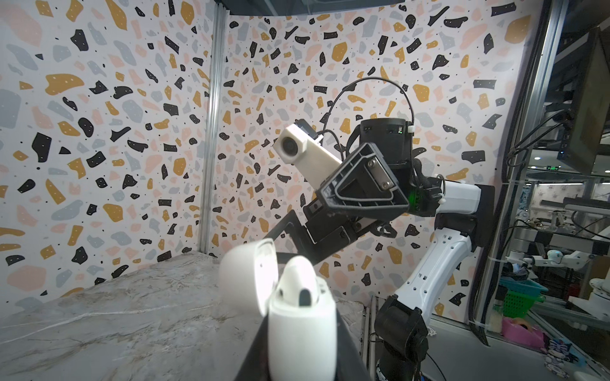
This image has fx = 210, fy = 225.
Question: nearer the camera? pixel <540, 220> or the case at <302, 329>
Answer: the case at <302, 329>

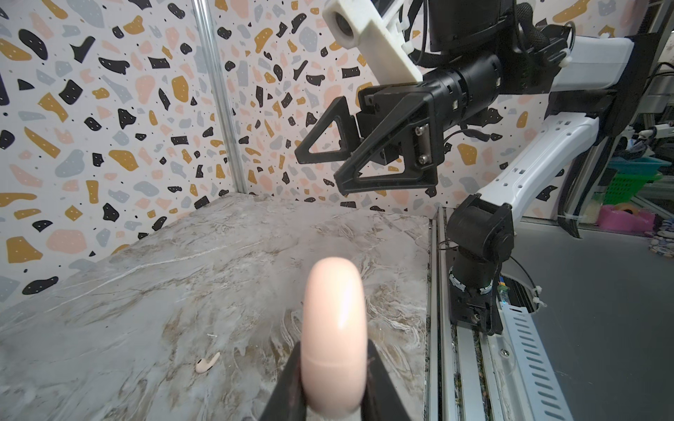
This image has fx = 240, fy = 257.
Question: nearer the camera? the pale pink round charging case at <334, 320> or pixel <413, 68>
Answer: the pale pink round charging case at <334, 320>

